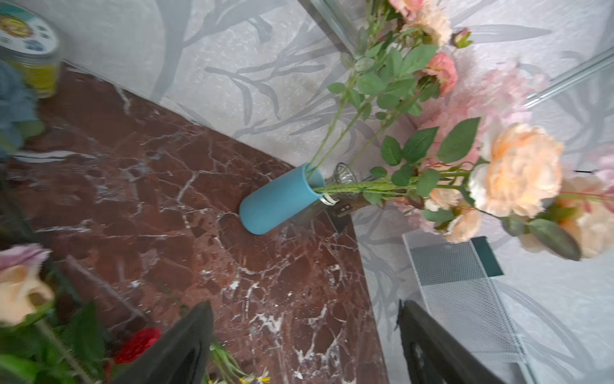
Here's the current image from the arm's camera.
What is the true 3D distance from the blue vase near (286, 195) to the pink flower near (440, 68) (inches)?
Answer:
16.4 inches.
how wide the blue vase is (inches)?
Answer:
3.4 inches.
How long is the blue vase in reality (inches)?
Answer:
8.6 inches.
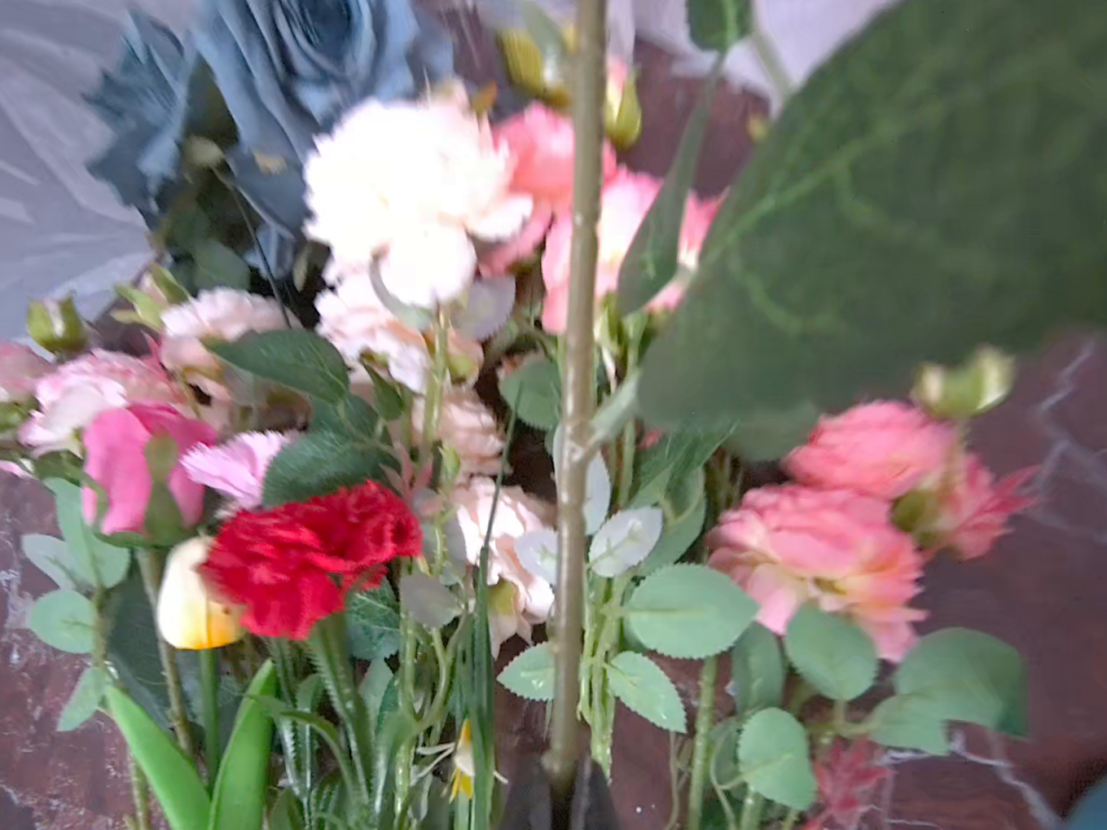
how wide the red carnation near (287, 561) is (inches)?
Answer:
1.4 inches.
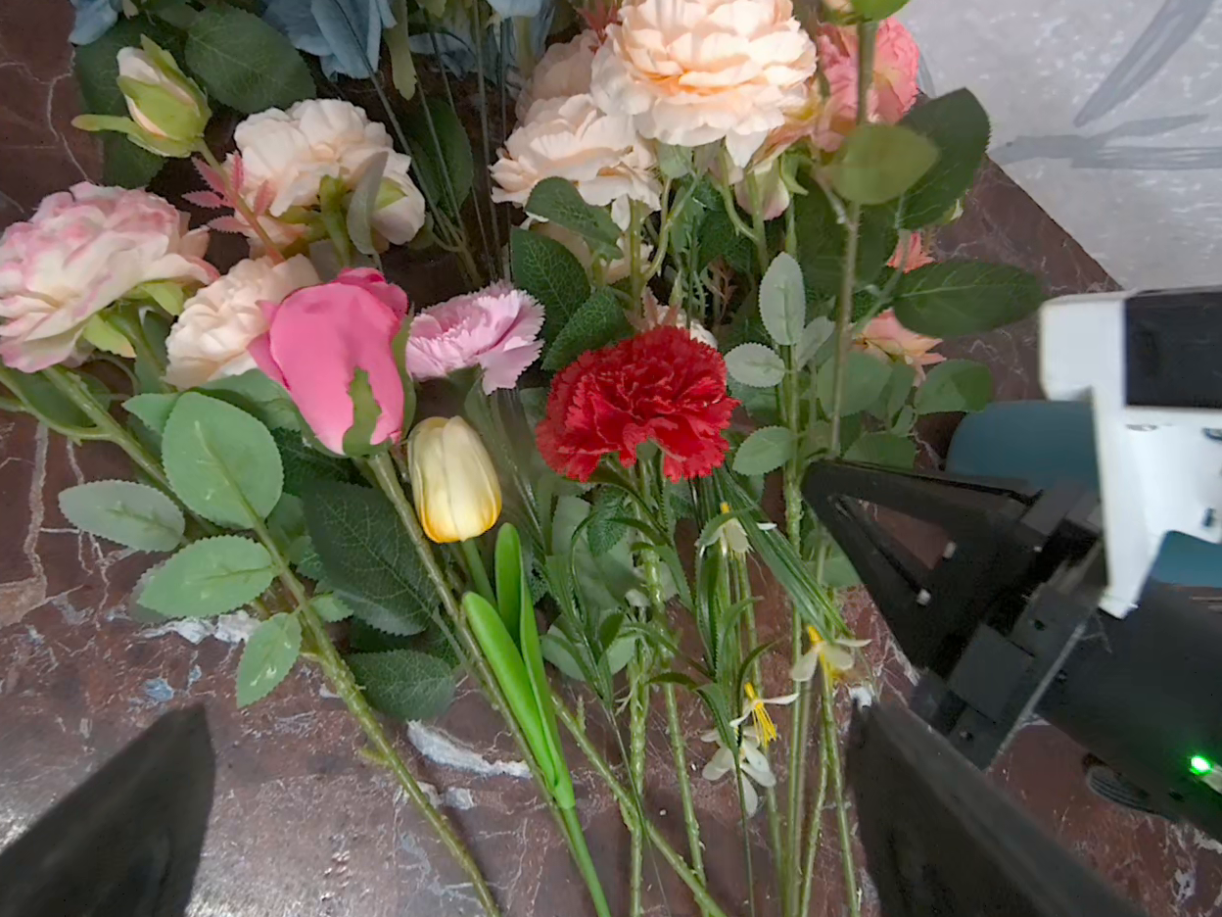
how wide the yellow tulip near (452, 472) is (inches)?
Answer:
1.2 inches.
